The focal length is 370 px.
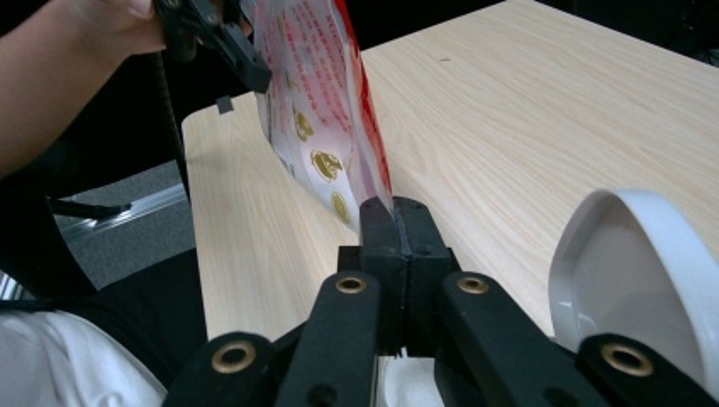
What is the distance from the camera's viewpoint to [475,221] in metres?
0.323

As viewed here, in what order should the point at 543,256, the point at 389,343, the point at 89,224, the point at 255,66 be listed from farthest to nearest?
the point at 89,224
the point at 543,256
the point at 255,66
the point at 389,343

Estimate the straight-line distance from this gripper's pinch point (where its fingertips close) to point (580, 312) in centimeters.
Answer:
9.1

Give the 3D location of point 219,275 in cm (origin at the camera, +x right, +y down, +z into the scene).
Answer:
(-12.4, 6.4, 33.0)

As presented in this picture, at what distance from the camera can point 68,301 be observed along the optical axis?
1.363ft

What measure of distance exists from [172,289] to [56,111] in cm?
21.3

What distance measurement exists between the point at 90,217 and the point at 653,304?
1.579 meters

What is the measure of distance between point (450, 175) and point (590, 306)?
0.236 meters

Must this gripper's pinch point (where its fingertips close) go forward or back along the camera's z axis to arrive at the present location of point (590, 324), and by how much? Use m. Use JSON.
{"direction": "forward", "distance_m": 0.025}

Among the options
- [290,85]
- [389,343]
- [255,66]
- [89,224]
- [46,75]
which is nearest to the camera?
[389,343]

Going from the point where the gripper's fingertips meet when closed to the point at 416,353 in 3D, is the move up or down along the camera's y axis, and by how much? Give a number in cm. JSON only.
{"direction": "down", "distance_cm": 2.6}

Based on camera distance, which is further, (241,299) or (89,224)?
(89,224)

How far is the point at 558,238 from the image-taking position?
0.298 meters

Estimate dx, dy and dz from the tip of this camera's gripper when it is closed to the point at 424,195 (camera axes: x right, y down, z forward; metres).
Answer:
(0.055, -0.016, 0.240)

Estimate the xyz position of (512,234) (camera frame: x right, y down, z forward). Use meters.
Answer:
(0.130, 0.025, 0.307)

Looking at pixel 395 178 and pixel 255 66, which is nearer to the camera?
pixel 255 66

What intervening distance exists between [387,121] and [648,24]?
133.1 cm

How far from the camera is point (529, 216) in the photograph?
317mm

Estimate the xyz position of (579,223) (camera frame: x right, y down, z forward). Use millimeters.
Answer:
(81, 7, 135)

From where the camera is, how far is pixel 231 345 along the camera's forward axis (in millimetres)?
60

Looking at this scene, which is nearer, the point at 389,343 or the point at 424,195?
the point at 389,343

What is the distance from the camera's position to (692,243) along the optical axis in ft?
0.289

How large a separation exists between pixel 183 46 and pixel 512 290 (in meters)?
0.316

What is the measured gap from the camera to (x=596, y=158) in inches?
13.68

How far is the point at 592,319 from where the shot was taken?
0.137 meters

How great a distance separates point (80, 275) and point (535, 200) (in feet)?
1.865

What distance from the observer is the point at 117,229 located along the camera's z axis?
1.289 metres
